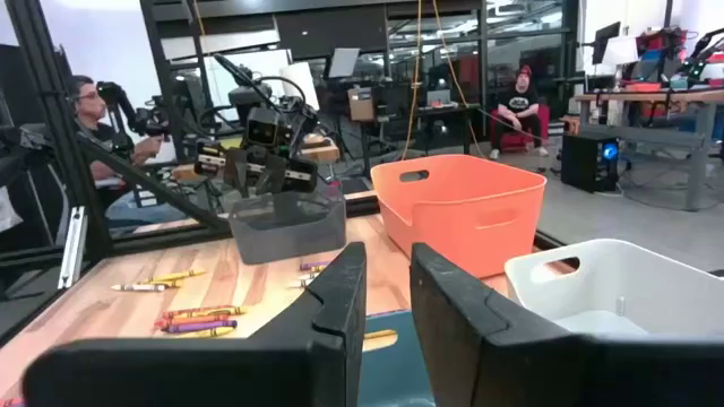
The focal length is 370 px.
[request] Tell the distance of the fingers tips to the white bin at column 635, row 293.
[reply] about 0.366 meters
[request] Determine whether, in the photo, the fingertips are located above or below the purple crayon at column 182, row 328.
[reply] above
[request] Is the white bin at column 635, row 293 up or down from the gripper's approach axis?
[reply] down
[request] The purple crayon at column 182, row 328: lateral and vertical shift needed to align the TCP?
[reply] left 0.222 meters and down 0.238 meters
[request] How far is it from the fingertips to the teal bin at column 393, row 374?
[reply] about 0.223 meters
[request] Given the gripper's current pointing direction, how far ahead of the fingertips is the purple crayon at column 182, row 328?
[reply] about 0.260 meters
